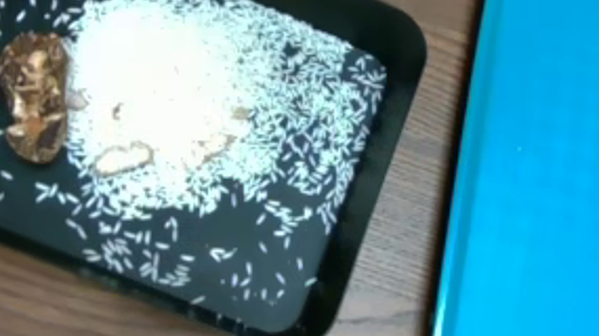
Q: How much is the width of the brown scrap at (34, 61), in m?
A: Approximately 0.03 metres.
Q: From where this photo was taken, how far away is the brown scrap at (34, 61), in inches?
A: Maybe 13 inches.
